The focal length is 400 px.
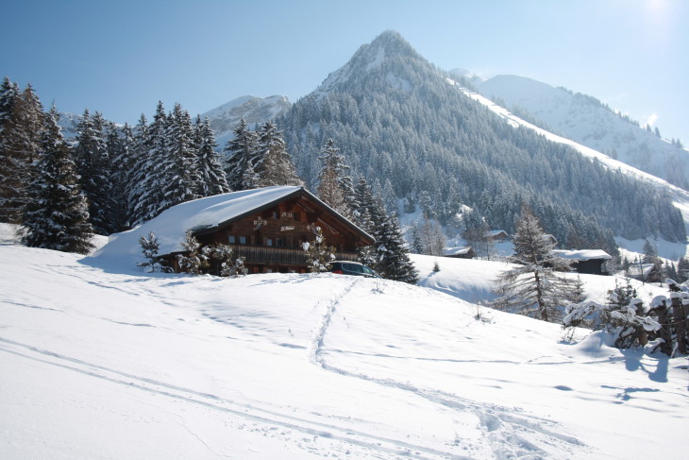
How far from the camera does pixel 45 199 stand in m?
25.3

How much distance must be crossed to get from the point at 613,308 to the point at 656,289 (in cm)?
3958

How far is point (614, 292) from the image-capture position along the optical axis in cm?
1211

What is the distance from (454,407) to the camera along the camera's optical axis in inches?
210

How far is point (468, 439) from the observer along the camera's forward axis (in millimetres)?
4219

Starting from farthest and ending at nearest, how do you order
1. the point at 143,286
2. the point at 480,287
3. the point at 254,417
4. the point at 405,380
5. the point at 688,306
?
the point at 480,287 > the point at 143,286 > the point at 688,306 > the point at 405,380 > the point at 254,417

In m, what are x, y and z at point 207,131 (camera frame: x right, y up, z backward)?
(-14.77, 10.56, -43.38)

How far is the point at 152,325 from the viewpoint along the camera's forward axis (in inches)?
352

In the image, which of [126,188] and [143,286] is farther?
[126,188]

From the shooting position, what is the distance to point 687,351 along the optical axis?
8.68m

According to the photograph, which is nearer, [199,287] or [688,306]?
[688,306]

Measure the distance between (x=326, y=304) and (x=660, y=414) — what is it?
8.57m

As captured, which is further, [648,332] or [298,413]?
[648,332]

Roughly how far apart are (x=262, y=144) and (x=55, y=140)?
826 inches

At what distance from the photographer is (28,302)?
353 inches

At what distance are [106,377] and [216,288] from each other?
10159 mm

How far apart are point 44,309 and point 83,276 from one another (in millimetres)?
7014

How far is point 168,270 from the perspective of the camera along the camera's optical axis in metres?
20.6

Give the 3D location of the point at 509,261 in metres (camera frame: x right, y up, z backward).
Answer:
(12.20, -2.31, -29.88)

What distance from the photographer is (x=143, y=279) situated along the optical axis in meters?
15.9

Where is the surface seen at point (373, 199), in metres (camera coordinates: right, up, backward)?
(3.39, 3.55, -47.44)

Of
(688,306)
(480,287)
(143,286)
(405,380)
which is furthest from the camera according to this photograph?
(480,287)

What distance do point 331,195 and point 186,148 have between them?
574 inches
